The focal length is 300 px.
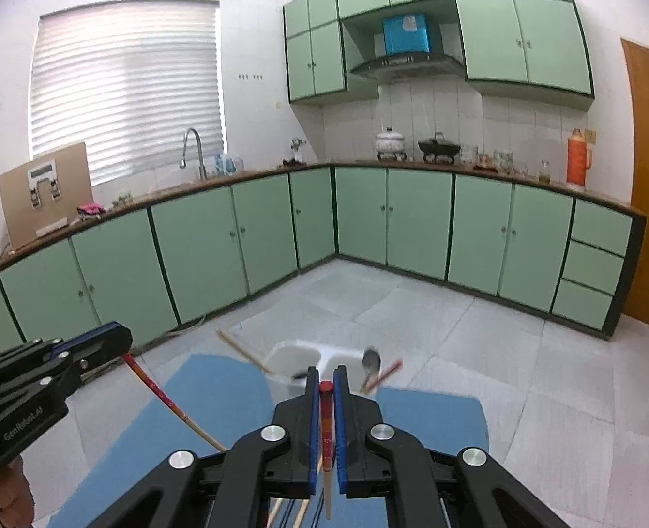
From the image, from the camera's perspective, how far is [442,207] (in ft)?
5.659

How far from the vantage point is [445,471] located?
5.8 centimetres

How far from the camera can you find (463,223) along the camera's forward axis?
5.424ft

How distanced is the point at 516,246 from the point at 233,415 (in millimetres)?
1662

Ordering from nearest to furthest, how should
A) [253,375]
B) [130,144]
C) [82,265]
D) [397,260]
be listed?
[253,375], [82,265], [130,144], [397,260]

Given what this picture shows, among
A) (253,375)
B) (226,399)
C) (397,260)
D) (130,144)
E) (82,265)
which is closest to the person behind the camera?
(226,399)

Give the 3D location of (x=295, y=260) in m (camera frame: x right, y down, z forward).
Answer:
(-0.207, -0.023, 2.121)

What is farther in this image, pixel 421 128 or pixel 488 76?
pixel 421 128

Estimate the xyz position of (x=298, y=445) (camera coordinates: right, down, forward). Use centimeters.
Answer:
(-0.7, 4.8, 6.8)

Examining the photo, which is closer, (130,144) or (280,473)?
(280,473)

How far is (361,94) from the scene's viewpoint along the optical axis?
2.177 metres

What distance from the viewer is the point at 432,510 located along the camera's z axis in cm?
4.1

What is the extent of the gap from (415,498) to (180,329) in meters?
1.749

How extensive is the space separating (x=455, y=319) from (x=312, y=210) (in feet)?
4.074

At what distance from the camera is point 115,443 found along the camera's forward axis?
346 millimetres

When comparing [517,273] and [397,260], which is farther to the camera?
[397,260]

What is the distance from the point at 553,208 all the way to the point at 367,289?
127.7 cm

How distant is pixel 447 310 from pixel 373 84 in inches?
75.16

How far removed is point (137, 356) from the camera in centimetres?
134.2

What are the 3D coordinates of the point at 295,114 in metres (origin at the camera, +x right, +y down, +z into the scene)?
(-0.259, -1.381, 2.482)

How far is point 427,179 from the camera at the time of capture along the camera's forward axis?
5.687 ft

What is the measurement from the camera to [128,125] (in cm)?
147.5

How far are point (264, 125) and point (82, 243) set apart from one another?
173.0 cm
